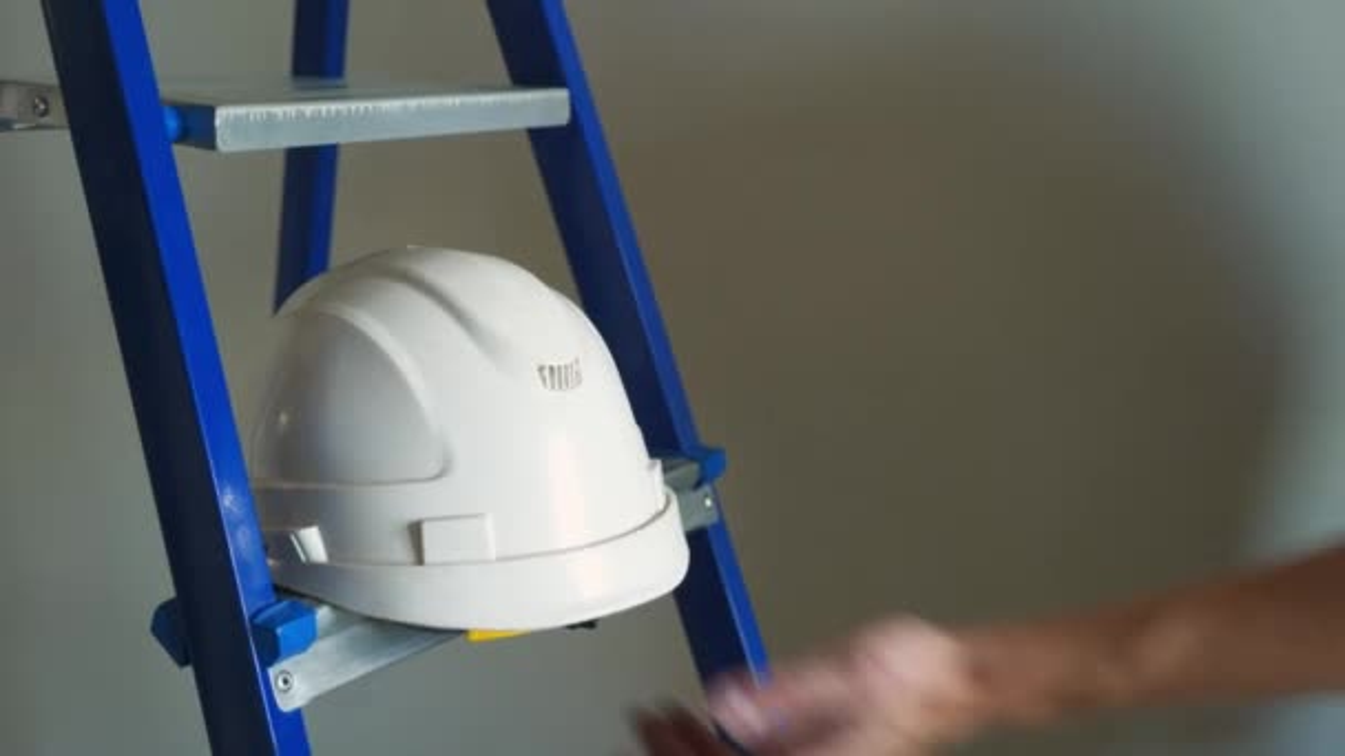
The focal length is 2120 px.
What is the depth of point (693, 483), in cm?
139.5
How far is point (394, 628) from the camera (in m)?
1.207
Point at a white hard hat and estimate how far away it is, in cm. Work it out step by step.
Location: (456, 452)
Edges: (284, 341), (673, 584)
Apparent span = √((673 - 284)² + (584 - 341)²) = 459 px
Actual span ≈ 26.0 cm
Depth = focal length · actual span / apparent span = 2120 · 26.0 / 459 = 120.1 cm
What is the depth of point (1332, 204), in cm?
149.6
